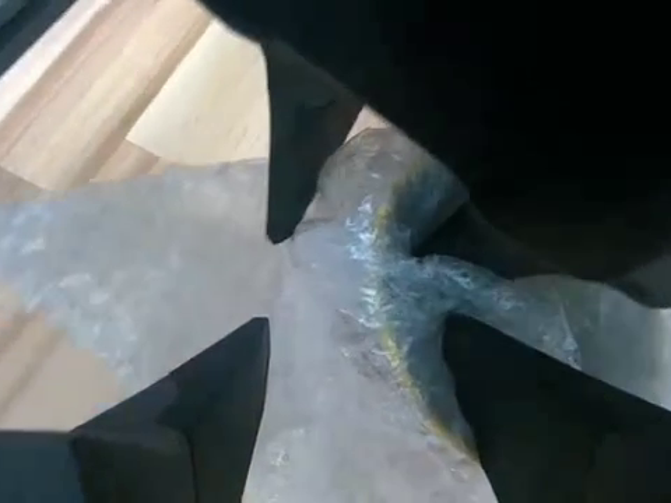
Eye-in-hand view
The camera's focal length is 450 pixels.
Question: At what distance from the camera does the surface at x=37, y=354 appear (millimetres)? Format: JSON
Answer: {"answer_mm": 146}

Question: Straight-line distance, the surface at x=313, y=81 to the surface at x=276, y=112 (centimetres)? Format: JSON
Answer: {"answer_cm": 1.4}

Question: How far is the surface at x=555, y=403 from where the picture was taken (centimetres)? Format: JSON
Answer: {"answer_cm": 6.7}

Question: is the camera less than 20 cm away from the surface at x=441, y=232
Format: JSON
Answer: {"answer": true}

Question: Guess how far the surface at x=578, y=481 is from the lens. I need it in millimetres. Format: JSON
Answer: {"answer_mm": 62}

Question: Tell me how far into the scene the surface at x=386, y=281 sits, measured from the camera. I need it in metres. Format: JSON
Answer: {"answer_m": 0.102}

